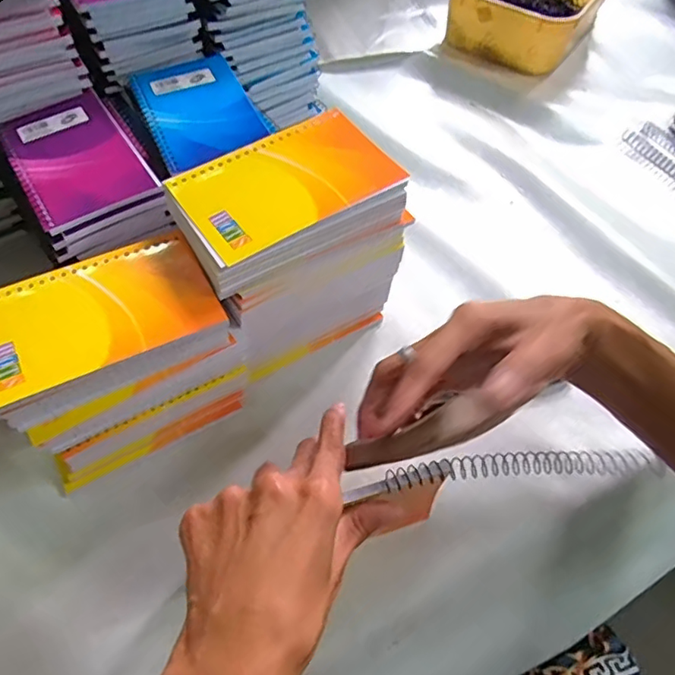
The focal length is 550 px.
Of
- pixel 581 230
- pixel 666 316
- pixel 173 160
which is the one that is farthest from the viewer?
pixel 581 230

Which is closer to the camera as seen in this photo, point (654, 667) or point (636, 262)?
point (636, 262)

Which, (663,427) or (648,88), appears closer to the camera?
(663,427)

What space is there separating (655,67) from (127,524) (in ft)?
2.501

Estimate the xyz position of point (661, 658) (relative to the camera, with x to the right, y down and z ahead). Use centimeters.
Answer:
(67.3, 67.0, 118.6)

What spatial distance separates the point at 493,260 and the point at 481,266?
0.041 ft

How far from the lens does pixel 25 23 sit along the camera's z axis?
1.299ft

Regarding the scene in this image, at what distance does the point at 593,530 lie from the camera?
395 mm

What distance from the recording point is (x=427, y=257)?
504mm

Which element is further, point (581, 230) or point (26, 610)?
point (581, 230)

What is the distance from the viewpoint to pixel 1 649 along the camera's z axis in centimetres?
30.6

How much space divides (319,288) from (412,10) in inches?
20.65

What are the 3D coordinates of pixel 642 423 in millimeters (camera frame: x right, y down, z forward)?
(186, 53, 349)

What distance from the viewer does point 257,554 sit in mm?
237

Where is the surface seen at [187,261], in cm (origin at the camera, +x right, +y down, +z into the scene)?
(-9.1, -4.6, 33.2)

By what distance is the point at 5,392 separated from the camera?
27.5cm

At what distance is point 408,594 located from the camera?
346 mm

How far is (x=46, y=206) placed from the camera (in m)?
0.365

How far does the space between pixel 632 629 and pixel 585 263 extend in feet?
3.537

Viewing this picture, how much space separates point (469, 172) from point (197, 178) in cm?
32.8

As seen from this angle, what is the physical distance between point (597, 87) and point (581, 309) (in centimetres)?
45.2

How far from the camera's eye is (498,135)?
1.972ft

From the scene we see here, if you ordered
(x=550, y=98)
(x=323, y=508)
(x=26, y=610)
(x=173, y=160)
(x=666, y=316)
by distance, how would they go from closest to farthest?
(x=323, y=508), (x=26, y=610), (x=173, y=160), (x=666, y=316), (x=550, y=98)
